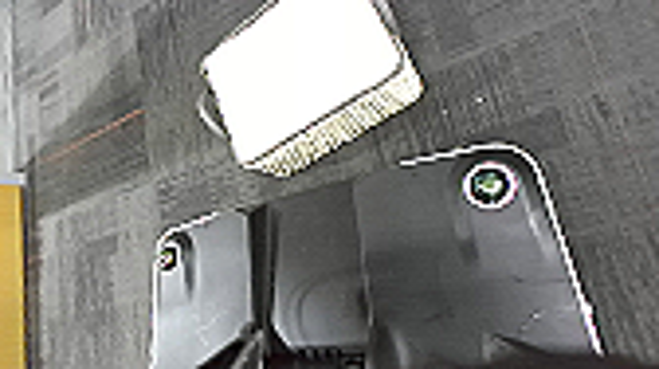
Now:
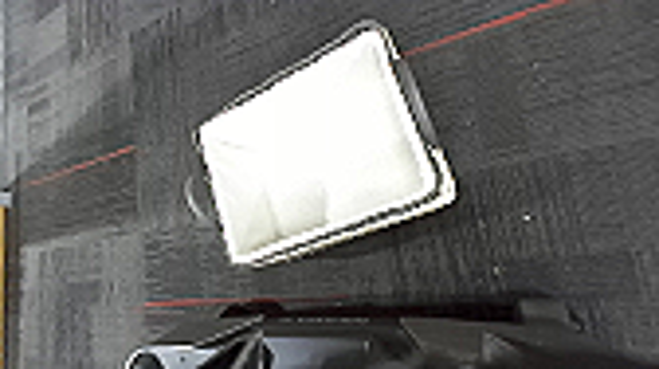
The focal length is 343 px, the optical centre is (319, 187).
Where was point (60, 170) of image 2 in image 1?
[73, 143]
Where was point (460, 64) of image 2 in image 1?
out of view
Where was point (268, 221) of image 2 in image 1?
[268, 142]
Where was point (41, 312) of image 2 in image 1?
[61, 274]
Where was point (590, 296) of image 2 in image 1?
[533, 148]
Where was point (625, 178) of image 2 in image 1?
[550, 54]
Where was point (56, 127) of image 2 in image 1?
[67, 106]
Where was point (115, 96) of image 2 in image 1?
[122, 68]
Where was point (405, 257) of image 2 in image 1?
[386, 152]
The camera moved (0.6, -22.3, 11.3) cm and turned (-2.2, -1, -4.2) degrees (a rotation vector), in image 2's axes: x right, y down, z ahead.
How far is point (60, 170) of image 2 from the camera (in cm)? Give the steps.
In image 1: (73, 143)
Lens distortion: small
Corrected for the turn = (73, 143) rotated by (2.2, 1, 4.2) degrees = (85, 113)
Parallax in y = 113 - 170 = -57 px
Pixels from centre = 113 - 187 = -74 px
Depth = (focal length * move down - pixels from centre * move ahead) / parallax = (343 * (-22.3) - (-74) * 11.3) / (-57) = (-7648.9 - (-836.2)) / (-57) = -6812.7 / (-57) = 119.5 cm
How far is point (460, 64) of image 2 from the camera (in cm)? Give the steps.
In image 1: out of view, so can't triangulate
Depth by eye ≈ 61.3 cm
